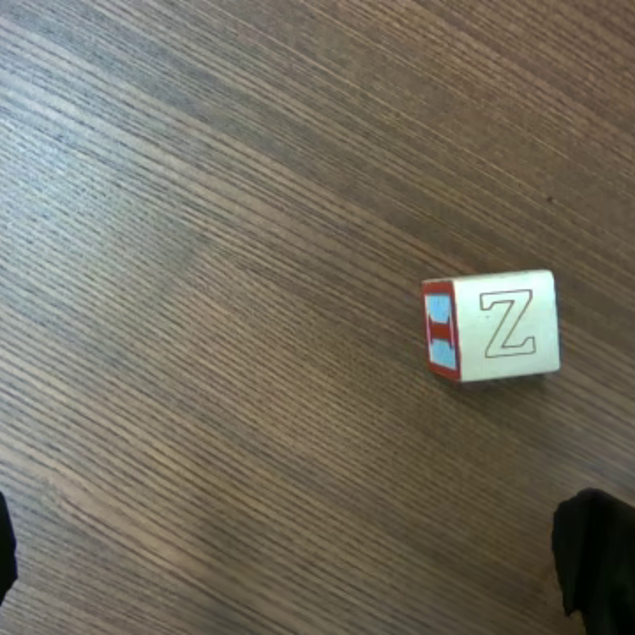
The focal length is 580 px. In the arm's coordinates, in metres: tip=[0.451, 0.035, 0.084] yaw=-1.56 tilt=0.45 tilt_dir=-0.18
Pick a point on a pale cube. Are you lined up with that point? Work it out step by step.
Pale cube: at (491, 311)
Spot straight below the gripper: (267, 416)
Error right in the picture ≈ 0.062 m
Error up in the picture ≈ 0.035 m
Picture right, in the arm's axes = (cos(yaw), sin(yaw)) = (cos(-1.56), sin(-1.56)) = (0.011, -1.000)
Picture up, in the arm's axes = (-sin(yaw), cos(yaw)) = (1.000, 0.011)
Move = error right × picture right + error up × picture up = 0.062 × (0.011, -1.000) + 0.035 × (1.000, 0.011) = (0.036, -0.062) m
New position = tip + move = (0.451, 0.035) + (0.036, -0.062) = (0.487, -0.027) m
Length of the move = √(0.036² + (-0.062)²) = 0.072 m
Lined up (within 0.02 m)? 0.072 ≥ 0.02, so no
